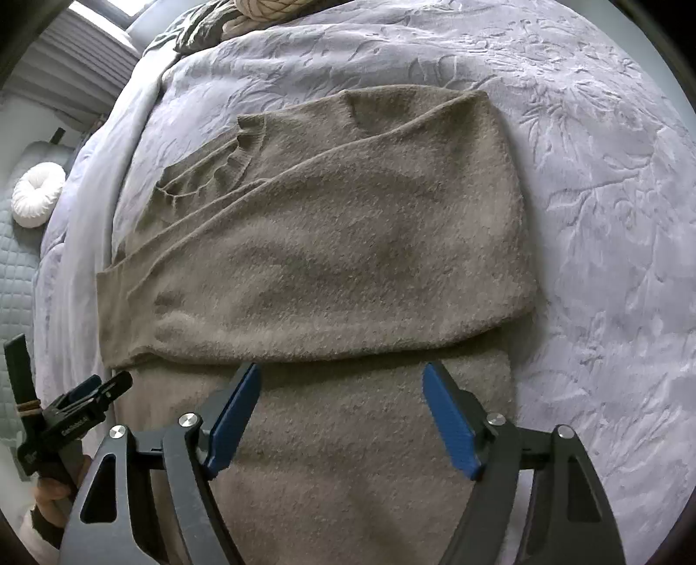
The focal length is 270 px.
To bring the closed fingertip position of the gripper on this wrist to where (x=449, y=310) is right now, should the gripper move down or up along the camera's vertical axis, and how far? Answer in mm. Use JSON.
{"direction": "up", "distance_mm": 28}

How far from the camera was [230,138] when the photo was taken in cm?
21.3

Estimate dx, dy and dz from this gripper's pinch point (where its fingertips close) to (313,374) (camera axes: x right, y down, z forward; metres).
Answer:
(-0.018, 0.010, 0.020)

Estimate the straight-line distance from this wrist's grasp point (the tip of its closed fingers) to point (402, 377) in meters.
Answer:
0.030

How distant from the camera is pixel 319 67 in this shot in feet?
0.594

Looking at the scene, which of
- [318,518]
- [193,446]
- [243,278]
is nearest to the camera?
[193,446]

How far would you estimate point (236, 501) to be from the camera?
14.6 cm

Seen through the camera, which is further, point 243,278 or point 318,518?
point 243,278

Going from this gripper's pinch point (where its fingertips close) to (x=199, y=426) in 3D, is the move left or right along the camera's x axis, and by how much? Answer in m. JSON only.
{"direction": "left", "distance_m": 0.047}

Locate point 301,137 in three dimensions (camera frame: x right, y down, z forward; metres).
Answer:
(-0.033, -0.124, 0.183)

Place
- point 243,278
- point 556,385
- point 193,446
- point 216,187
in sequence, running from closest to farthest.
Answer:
point 193,446 → point 556,385 → point 243,278 → point 216,187

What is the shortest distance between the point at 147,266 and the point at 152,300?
0.045 m

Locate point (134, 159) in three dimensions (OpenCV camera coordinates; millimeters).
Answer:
(-388, -252, 333)

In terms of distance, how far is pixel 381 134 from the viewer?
0.516 ft

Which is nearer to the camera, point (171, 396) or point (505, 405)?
point (505, 405)

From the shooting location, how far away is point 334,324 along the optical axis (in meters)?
0.150

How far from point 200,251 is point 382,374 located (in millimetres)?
177

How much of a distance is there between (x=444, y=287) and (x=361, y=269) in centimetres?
4.8

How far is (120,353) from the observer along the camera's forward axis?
9.31 inches

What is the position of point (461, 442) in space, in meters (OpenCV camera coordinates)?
(0.037, 0.046, 0.068)

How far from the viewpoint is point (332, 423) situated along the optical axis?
0.450ft

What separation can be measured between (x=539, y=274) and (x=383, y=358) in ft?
0.317

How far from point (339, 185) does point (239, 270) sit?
93mm

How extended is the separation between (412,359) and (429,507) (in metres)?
0.089

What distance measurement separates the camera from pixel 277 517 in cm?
13.2

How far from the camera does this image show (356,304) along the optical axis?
0.487 ft

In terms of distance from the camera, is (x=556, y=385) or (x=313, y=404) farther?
(x=313, y=404)
